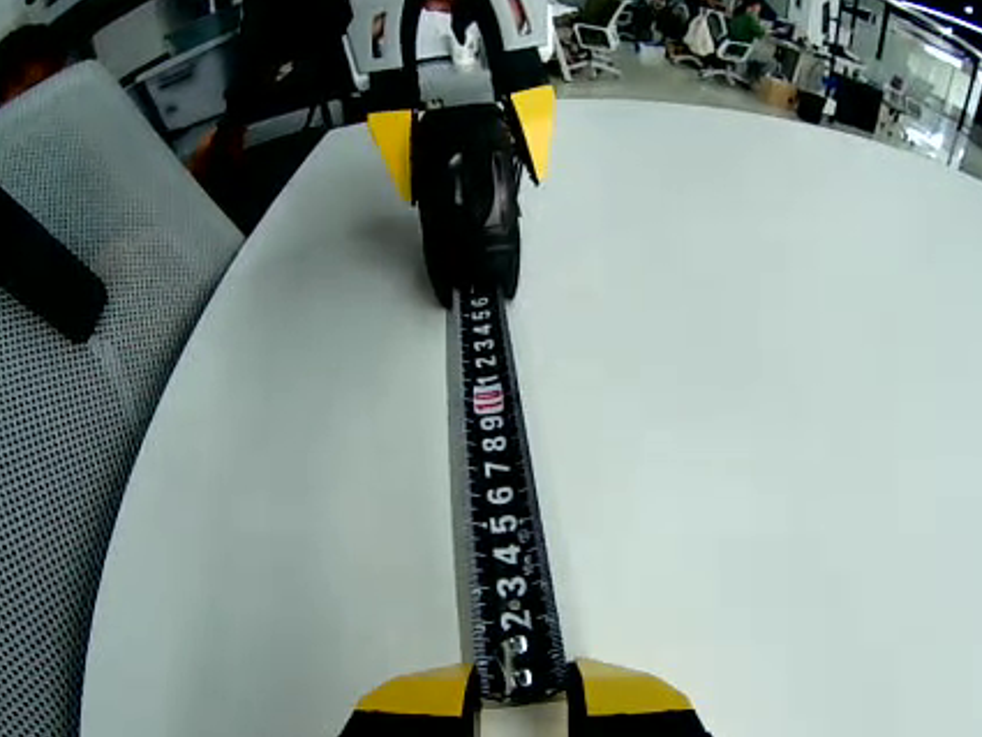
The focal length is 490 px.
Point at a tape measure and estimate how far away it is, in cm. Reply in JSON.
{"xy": [516, 613], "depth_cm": 12.6}
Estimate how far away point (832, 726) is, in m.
0.105
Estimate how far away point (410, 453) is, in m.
0.175
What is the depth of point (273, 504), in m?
0.164
